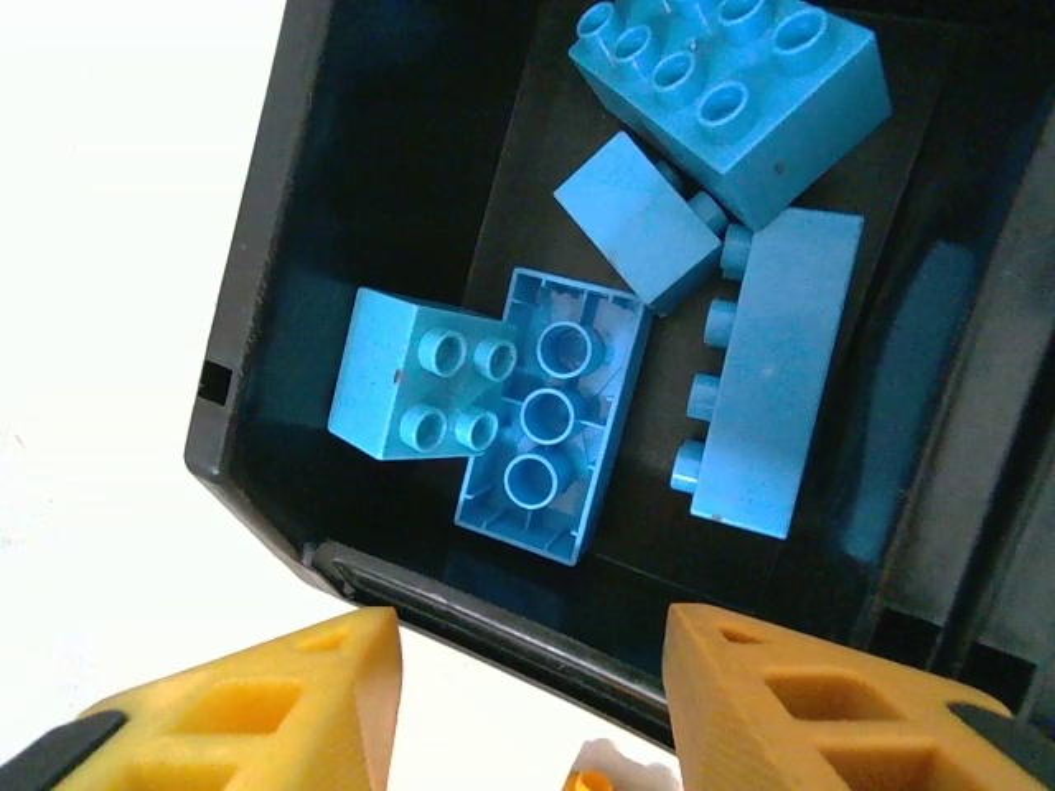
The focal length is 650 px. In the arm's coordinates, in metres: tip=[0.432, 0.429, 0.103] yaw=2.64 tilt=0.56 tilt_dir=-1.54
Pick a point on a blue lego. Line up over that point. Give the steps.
Blue lego: at (533, 493)
Spot straight below the gripper: (620, 536)
Error right in the picture ≈ -0.018 m
Error up in the picture ≈ 0.013 m
Picture right, in the arm's axes = (cos(yaw), sin(yaw)) = (cos(2.64), sin(2.64)) = (-0.877, 0.481)
Picture up, in the arm's axes = (-sin(yaw), cos(yaw)) = (-0.481, -0.877)
Move = error right * picture right + error up * picture up = -0.018 * (-0.877, 0.481) + 0.013 * (-0.481, -0.877) = (0.010, -0.020) m
Target = tip + move = (0.432, 0.429) + (0.010, -0.020) = (0.442, 0.409) m
Length of the move = sqrt(0.010^2 + (-0.020)^2) = 0.022 m
Lined up to begin with (within 0.02 m)? 0.022 >= 0.02, so no
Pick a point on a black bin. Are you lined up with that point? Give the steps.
Black bin: at (426, 122)
Spot straight below the gripper: (620, 536)
Error right in the picture ≈ -0.033 m
Error up in the picture ≈ 0.096 m
Picture right, in the arm's axes = (cos(yaw), sin(yaw)) = (cos(2.64), sin(2.64)) = (-0.877, 0.481)
Picture up, in the arm's axes = (-sin(yaw), cos(yaw)) = (-0.481, -0.877)
Move = error right * picture right + error up * picture up = -0.033 * (-0.877, 0.481) + 0.096 * (-0.481, -0.877) = (-0.017, -0.100) m
Target = tip + move = (0.432, 0.429) + (-0.017, -0.100) = (0.415, 0.329) m
Length of the move = sqrt((-0.017)^2 + (-0.100)^2) = 0.101 m
Lined up (within 0.02 m)? 0.101 >= 0.02, so no
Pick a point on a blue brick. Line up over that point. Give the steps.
Blue brick: at (742, 477)
Spot straight below the gripper: (620, 536)
Error right in the picture ≈ 0.031 m
Error up in the picture ≈ 0.019 m
Picture right, in the arm's axes = (cos(yaw), sin(yaw)) = (cos(2.64), sin(2.64)) = (-0.877, 0.481)
Picture up, in the arm's axes = (-sin(yaw), cos(yaw)) = (-0.481, -0.877)
Move = error right * picture right + error up * picture up = 0.031 * (-0.877, 0.481) + 0.019 * (-0.481, -0.877) = (-0.036, -0.002) m
Target = tip + move = (0.432, 0.429) + (-0.036, -0.002) = (0.396, 0.427) m
Length of the move = sqrt((-0.036)^2 + (-0.002)^2) = 0.036 m
Lined up to begin with (within 0.02 m)? 0.036 >= 0.02, so no
